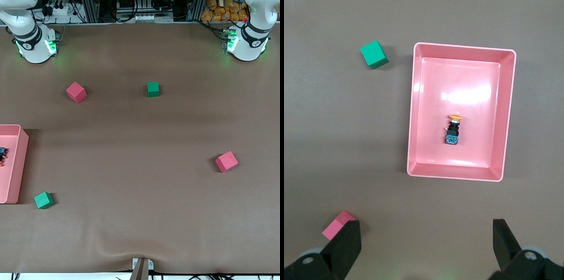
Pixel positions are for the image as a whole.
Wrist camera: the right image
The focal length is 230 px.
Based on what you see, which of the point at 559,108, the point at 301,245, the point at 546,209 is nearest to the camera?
the point at 559,108

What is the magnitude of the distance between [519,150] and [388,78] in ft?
1.41

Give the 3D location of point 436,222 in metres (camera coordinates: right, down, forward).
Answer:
(0.041, 0.251, 0.687)

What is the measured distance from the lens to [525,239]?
2.210 ft

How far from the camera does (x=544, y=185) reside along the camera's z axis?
646 mm

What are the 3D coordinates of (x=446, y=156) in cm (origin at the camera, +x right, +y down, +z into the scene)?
(6.6, 4.9, 65.8)

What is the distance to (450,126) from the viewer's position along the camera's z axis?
61.8 centimetres

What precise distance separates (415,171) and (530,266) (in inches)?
20.11

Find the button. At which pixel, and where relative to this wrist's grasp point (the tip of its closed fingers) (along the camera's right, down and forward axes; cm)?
(454, 129), offset (8.2, -9.0, 45.2)

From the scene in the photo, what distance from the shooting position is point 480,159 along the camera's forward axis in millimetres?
651

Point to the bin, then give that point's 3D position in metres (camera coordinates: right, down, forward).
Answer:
(412, 116), at (-0.029, -0.059, 0.572)

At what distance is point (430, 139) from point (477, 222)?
0.953ft

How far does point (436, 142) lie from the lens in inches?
25.77

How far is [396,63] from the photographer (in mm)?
634

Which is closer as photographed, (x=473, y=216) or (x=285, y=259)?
(x=473, y=216)

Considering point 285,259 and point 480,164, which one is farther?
point 285,259

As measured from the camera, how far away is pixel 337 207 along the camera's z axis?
2.309ft

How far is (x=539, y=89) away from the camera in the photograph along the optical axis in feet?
2.01

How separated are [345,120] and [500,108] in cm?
43.7
